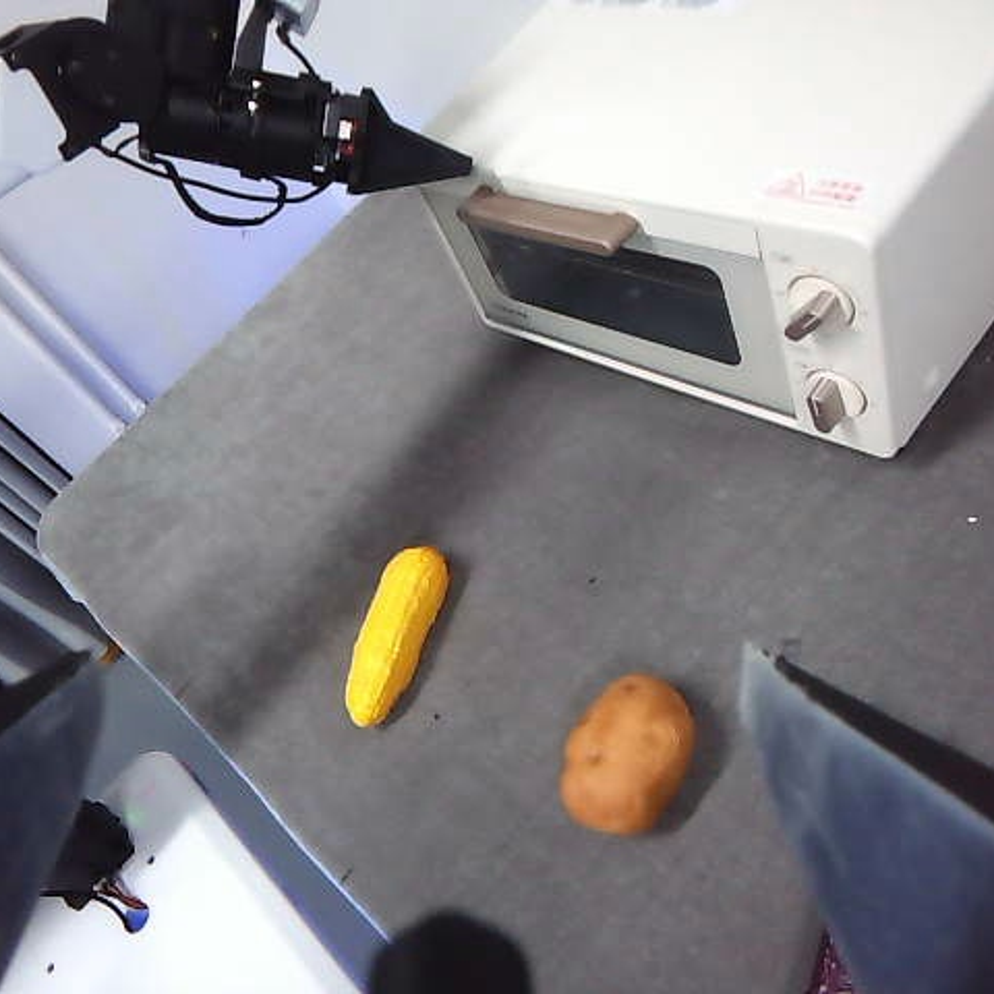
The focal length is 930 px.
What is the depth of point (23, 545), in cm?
163.4
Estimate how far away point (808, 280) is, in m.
0.494
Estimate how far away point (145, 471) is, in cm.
91.6
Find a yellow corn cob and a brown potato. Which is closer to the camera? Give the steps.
Yellow corn cob: at (413, 585), depth ≈ 64.9 cm
Brown potato: at (630, 746), depth ≈ 50.2 cm
Depths: 50.2 < 64.9
Closer to the camera: brown potato
